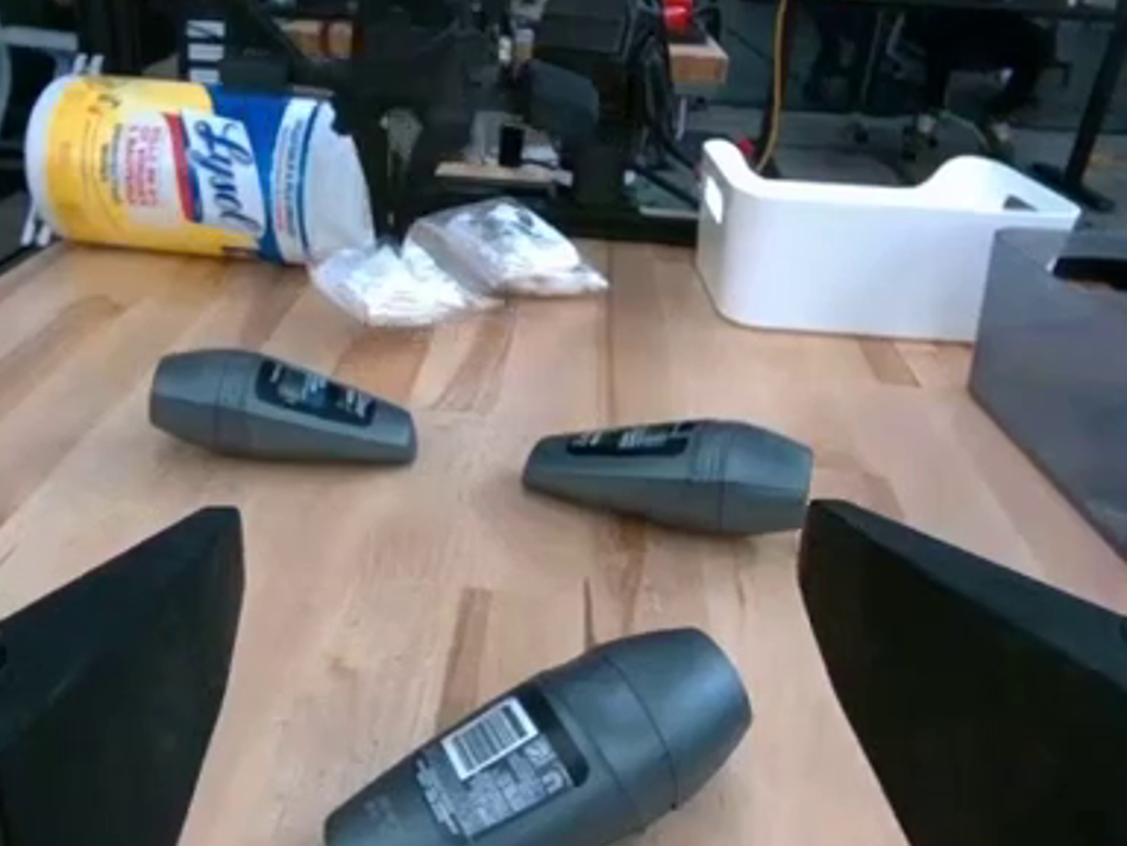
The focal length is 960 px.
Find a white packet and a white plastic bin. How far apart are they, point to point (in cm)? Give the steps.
White packet: at (494, 242), depth ≈ 57.6 cm
White plastic bin: at (832, 257), depth ≈ 53.2 cm
Offset across the image ≈ 18.7 cm
Depth offset = 57.6 - 53.2 = 4.4 cm
Straight-line distance = √(offset across the image² + depth offset²) = √(18.7² + 4.4²) = 19.2 cm
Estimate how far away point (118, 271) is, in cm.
60.1
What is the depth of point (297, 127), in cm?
56.4
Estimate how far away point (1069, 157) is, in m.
3.846
